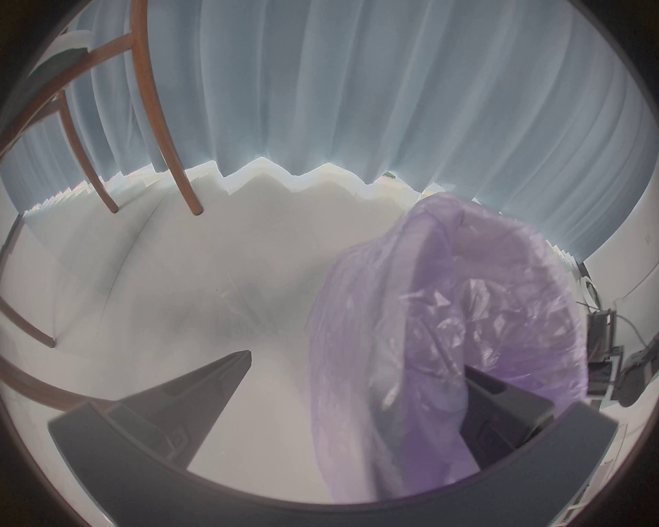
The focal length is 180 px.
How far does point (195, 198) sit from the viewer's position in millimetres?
332

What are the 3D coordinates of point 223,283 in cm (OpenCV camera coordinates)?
(-18.9, 3.6, 29.3)

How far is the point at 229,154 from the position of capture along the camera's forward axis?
1.266 feet

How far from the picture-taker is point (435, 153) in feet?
1.283

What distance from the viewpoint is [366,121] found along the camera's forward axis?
35.9 centimetres

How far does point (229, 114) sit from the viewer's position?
1.003 ft

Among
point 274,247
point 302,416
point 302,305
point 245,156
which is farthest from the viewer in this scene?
point 245,156

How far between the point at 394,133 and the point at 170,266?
593mm

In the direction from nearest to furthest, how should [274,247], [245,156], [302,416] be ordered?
[302,416] < [274,247] < [245,156]

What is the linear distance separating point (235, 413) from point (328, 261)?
0.305m

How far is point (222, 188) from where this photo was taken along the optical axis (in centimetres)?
42.2

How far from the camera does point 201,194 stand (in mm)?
400

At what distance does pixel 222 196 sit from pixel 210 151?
159 millimetres

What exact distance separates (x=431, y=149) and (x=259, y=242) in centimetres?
50.1

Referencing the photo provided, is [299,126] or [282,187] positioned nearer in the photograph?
[299,126]

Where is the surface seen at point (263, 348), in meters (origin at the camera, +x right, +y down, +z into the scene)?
(-0.100, 0.132, 0.251)

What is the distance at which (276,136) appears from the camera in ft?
1.312

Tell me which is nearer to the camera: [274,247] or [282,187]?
[274,247]

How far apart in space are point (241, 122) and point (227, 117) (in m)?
0.046

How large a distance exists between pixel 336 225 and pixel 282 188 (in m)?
0.188

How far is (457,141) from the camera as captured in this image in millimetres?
420

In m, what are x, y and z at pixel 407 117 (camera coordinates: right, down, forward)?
(0.206, -0.380, 0.361)
